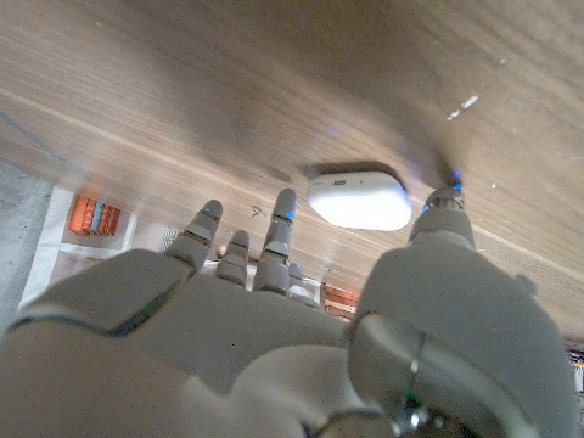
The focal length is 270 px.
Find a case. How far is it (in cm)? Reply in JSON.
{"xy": [360, 200], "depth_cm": 14.9}
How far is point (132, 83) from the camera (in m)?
0.145
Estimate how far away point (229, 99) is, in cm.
13.2
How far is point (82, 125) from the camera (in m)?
0.225
